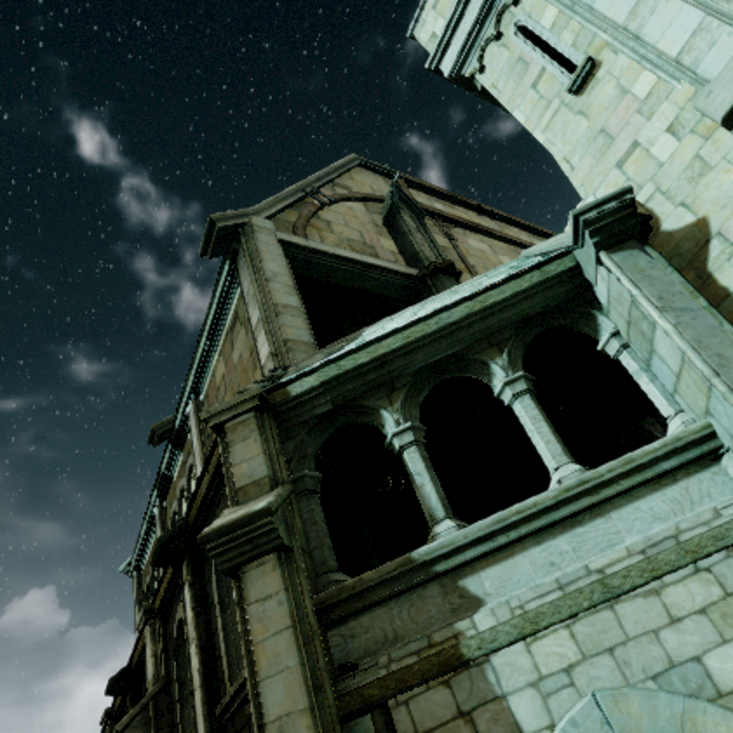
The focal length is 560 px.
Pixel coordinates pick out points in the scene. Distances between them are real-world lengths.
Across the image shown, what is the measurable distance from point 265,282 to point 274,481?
5.17 m

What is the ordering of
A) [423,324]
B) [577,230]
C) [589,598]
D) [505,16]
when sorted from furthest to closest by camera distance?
[505,16]
[423,324]
[577,230]
[589,598]

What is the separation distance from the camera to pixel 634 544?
4430mm

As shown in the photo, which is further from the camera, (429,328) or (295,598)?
(429,328)

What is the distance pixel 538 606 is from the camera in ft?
14.4

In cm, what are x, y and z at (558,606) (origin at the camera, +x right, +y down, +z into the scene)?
(159, 200, 432)

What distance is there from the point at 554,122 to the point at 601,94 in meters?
0.83

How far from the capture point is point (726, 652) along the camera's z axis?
3.74 m

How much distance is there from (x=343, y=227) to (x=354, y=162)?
4144 millimetres

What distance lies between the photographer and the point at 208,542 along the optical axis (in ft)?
16.8

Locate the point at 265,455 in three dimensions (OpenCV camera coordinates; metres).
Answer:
(-1.10, 1.01, 6.23)

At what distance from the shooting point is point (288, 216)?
12990 mm

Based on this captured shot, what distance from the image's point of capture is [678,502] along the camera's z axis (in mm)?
4707

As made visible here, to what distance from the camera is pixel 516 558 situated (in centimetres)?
490

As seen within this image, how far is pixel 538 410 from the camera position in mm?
5944

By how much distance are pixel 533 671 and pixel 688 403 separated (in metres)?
2.96

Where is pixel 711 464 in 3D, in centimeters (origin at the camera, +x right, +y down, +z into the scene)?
(319, 90, 482)

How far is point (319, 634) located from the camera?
4.70 m

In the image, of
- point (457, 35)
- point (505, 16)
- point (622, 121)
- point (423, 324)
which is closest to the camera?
point (423, 324)

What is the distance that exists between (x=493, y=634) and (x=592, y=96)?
23.4 ft

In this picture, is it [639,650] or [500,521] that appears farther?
[500,521]

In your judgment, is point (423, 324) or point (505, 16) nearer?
point (423, 324)

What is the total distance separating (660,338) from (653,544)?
2.01 meters
